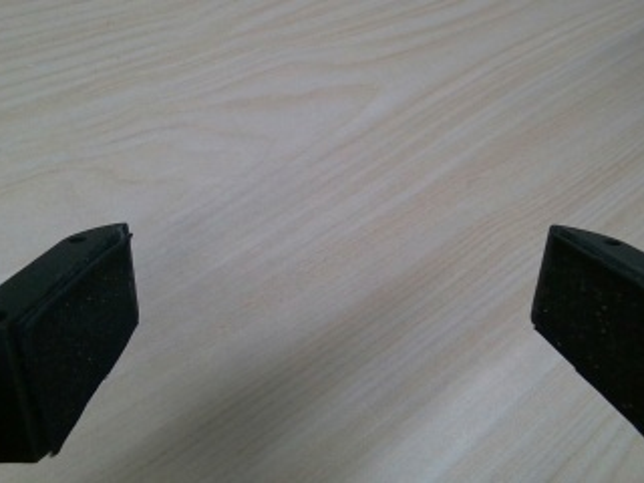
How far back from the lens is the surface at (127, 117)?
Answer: ~16.1 centimetres.
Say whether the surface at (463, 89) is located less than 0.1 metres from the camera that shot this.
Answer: No.
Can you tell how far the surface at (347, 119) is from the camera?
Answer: ~18.4 centimetres.
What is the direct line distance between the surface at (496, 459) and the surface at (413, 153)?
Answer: ~11.6 centimetres.
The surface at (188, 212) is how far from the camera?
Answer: ~15.0 centimetres.
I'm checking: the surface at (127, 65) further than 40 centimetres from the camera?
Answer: No.
